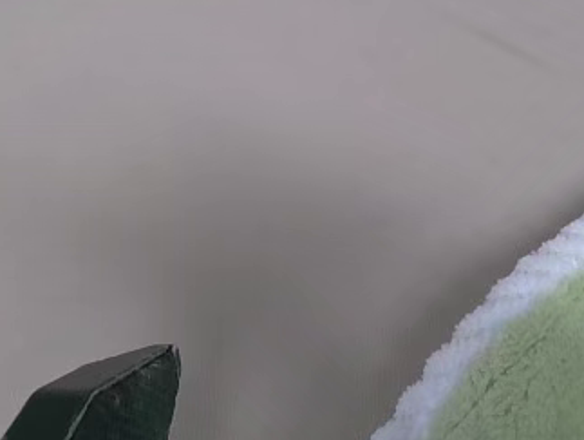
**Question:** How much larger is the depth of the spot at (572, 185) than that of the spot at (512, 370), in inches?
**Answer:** around 1.6 in

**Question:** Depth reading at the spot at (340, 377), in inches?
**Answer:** around 5.4 in

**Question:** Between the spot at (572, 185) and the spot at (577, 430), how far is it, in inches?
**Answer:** around 2.6 in

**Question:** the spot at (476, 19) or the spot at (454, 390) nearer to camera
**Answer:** the spot at (454, 390)

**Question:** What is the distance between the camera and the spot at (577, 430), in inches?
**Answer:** around 4.4 in

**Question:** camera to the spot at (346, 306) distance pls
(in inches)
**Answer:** around 5.9 in

